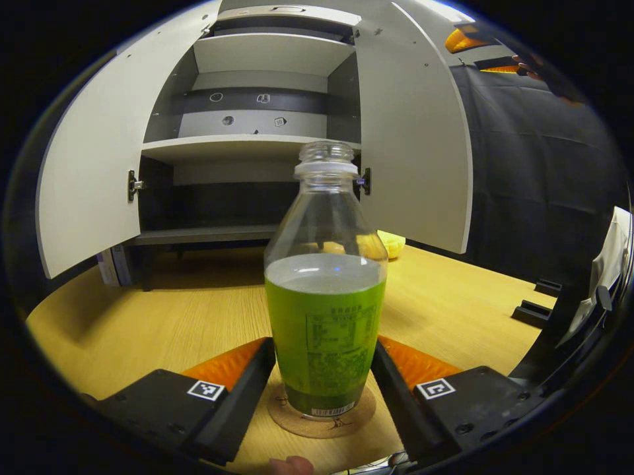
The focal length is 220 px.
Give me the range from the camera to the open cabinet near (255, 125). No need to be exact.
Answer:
58 centimeters
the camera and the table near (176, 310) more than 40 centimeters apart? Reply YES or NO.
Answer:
NO
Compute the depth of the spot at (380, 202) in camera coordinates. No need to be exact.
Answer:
38 centimeters
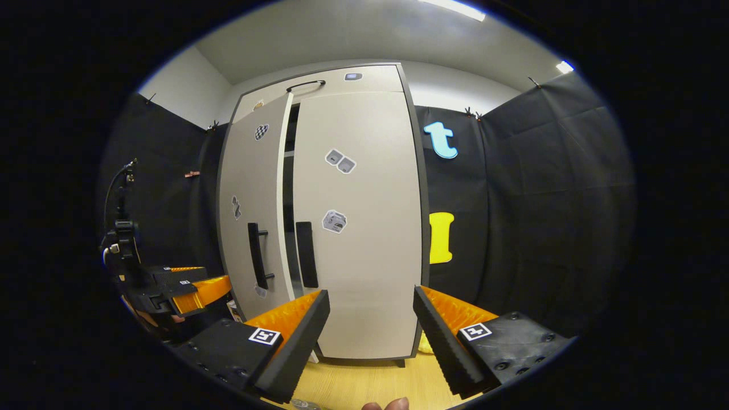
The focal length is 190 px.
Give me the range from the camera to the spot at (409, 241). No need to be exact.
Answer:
34 centimeters
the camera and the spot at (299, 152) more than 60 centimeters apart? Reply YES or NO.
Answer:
NO
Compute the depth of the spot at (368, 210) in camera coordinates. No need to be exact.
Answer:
35 centimeters
